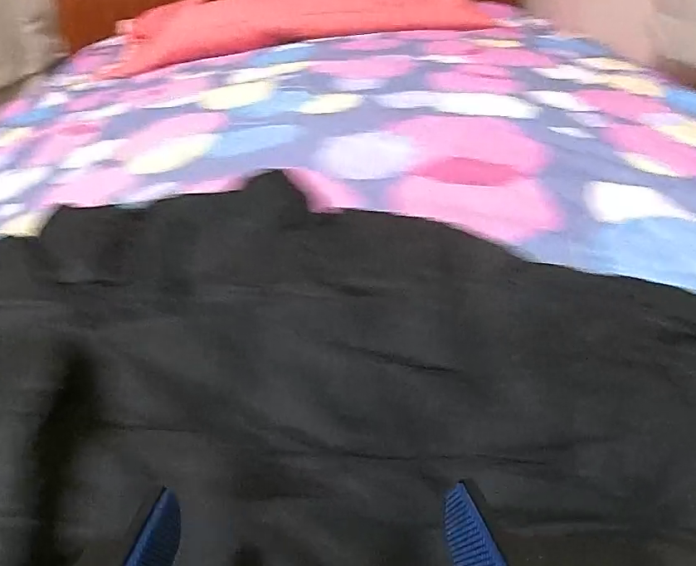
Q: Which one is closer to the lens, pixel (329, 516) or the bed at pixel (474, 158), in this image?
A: pixel (329, 516)
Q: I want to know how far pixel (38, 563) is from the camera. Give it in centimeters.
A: 13.6 centimeters
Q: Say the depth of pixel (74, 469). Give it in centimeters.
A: 17.1 centimeters
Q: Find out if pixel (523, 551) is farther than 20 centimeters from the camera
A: no
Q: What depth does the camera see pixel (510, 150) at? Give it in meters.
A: 0.413 meters
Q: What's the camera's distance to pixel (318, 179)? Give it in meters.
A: 0.390 meters
